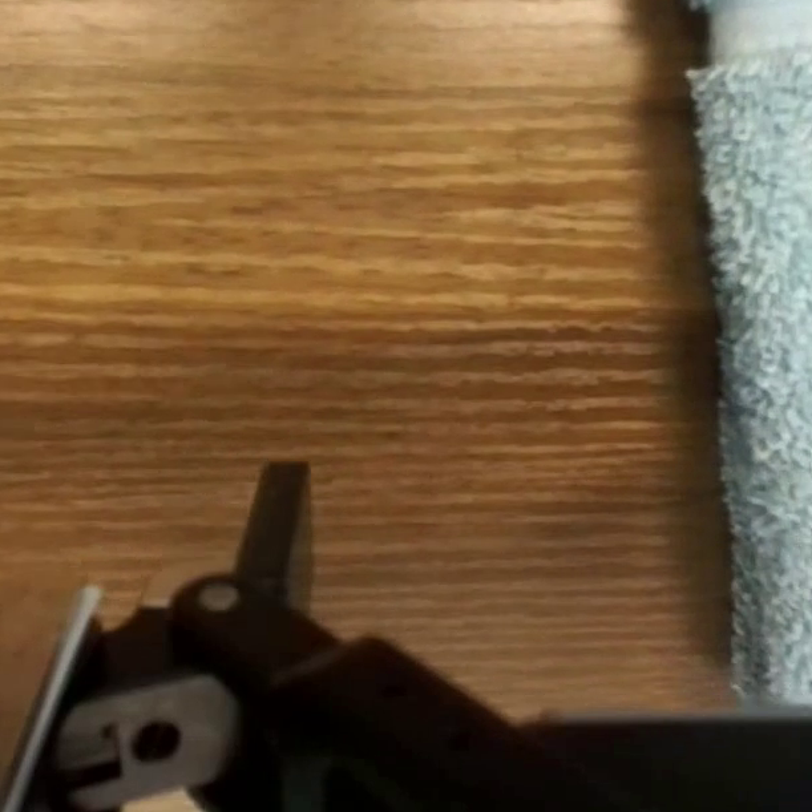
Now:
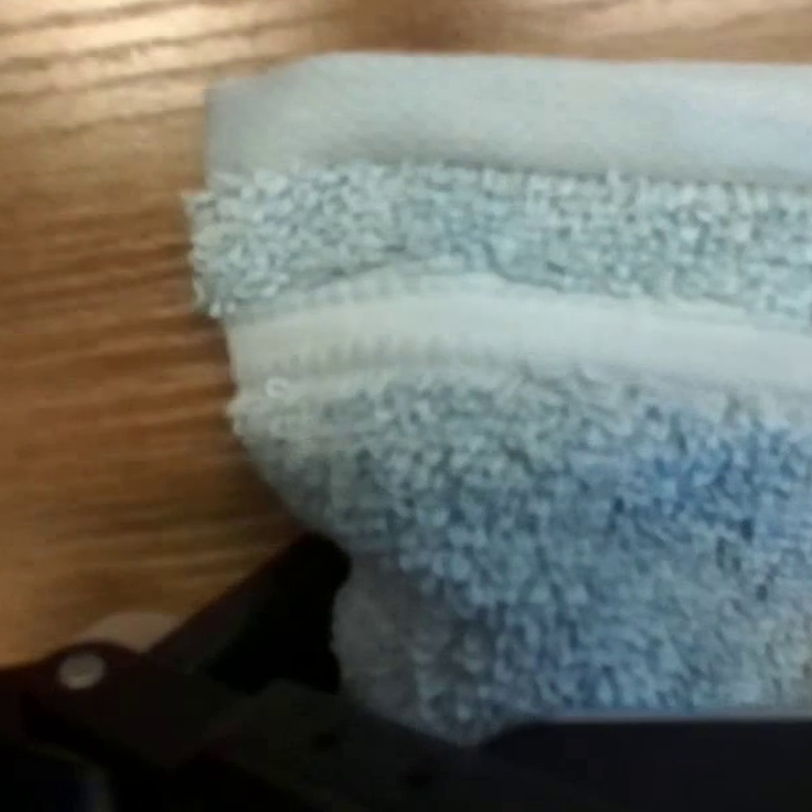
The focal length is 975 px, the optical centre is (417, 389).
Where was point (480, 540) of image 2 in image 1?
hidden
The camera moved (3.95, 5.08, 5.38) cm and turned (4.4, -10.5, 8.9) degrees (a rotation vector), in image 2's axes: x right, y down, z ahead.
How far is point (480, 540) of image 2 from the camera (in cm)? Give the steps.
In image 1: hidden, so can't triangulate
Depth by eye ≈ 12.7 cm
